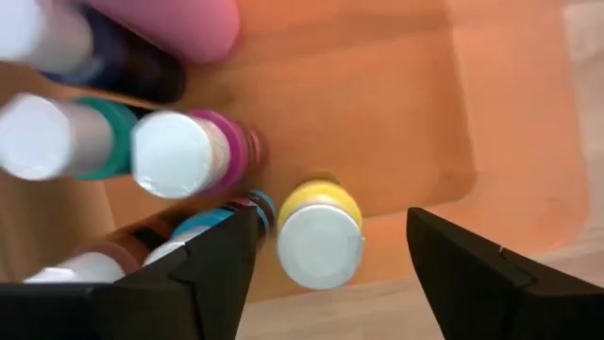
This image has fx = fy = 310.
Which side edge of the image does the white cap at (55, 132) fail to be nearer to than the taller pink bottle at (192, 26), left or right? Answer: right
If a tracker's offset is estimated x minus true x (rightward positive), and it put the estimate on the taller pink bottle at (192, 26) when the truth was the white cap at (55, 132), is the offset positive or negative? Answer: positive
